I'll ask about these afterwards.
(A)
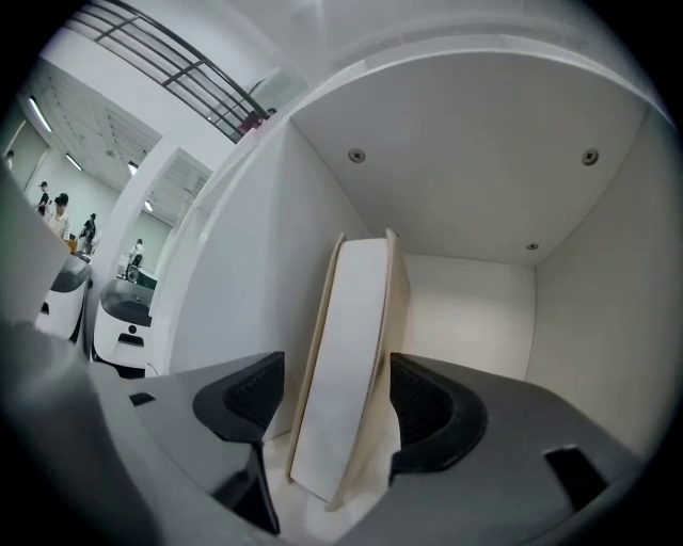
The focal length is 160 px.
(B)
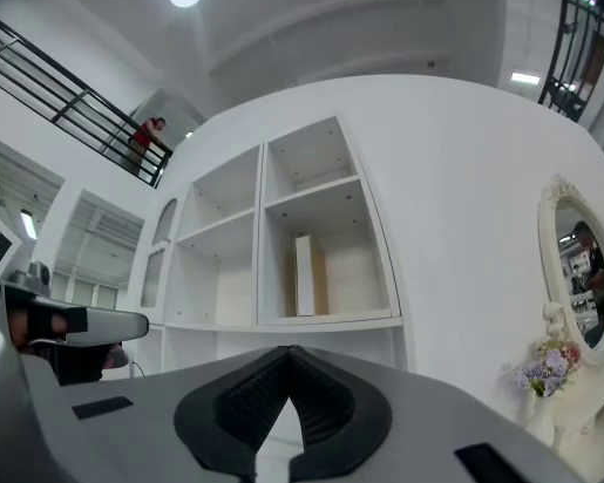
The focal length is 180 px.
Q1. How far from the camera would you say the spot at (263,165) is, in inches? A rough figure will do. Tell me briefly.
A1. Approximately 22 inches.

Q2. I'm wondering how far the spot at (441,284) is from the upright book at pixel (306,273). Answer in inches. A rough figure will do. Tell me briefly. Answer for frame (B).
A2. Roughly 16 inches in a straight line.

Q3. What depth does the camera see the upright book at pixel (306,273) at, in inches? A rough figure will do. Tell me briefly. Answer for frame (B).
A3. Around 17 inches.

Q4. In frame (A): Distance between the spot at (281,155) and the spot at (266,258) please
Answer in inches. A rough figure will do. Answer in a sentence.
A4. My estimate is 3 inches.

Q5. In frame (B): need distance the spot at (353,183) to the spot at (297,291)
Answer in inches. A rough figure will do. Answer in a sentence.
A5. It comes to 12 inches.

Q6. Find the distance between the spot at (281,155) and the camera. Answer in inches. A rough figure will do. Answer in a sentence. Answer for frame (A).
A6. The spot at (281,155) sits about 4 inches away.

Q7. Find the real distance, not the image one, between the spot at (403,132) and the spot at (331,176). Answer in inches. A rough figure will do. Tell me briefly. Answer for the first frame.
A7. Close to 3 inches.

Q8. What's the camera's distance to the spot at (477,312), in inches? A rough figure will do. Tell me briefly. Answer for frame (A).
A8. 7 inches, roughly.

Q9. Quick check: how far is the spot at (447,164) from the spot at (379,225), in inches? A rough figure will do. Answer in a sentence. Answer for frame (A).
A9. They're about 4 inches apart.

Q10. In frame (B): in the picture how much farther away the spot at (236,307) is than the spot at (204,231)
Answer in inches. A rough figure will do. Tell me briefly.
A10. Close to 4 inches.

